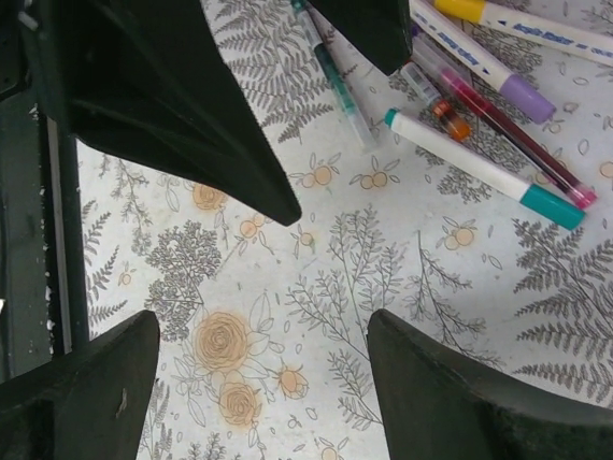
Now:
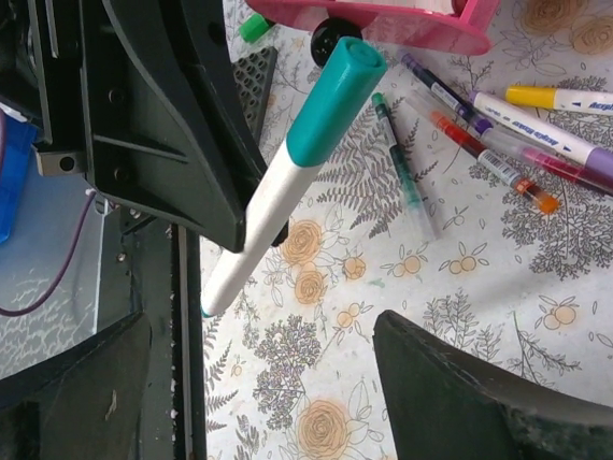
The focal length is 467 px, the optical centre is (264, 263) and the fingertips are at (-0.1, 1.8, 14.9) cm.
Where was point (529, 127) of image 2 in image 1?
[453, 41]
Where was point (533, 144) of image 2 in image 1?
[454, 62]
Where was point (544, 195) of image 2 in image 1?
[458, 118]
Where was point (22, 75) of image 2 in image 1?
out of view
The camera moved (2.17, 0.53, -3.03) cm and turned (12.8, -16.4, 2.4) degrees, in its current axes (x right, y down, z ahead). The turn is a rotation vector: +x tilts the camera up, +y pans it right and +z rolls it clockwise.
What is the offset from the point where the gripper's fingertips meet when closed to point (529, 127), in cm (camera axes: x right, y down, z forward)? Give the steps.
Match in image 1: (453, 41)
Lens distortion: small
With the camera's turn undone = (453, 41) rotated by (-12.8, 16.4, -2.4) degrees = (599, 122)
Shift in x = 599 - 529 = 70 px
Pixels from centre = 599 - 264 = 335 px
Depth = (focal length · move right - pixels from centre · move ahead) / shift = (467 · 2.17 - 335 · (-3.03)) / 70 = (1013.39 - (-1015.05)) / 70 = 2028.44 / 70 = 29.0 cm
Right of the camera ≈ 16.7 cm
Down from the camera ≈ -8.5 cm
From the fingertips = (right, down, depth) - fingertips = (16.7, -8.5, 29.0) - (-0.1, 1.8, 14.9) = (16.8, -10.3, 14.1) cm
Would the fingertips close on that exact spot? no
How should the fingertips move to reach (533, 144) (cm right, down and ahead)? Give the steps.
Match in image 1: (454, 62)
Lens distortion: small
With the camera's turn undone = (454, 62) rotated by (-12.8, 16.4, -2.4) degrees = (605, 143)
Shift in x = 605 - 533 = 72 px
Pixels from centre = 605 - 264 = 341 px
Depth = (focal length · move right - pixels from centre · move ahead) / shift = (467 · 2.17 - 341 · (-3.03)) / 72 = (1013.39 - (-1033.23)) / 72 = 2046.62 / 72 = 28.4 cm
Right of the camera ≈ 16.6 cm
Down from the camera ≈ -7.3 cm
From the fingertips = (right, down, depth) - fingertips = (16.6, -7.3, 28.4) - (-0.1, 1.8, 14.9) = (16.7, -9.1, 13.5) cm
Would the fingertips close on that exact spot? no
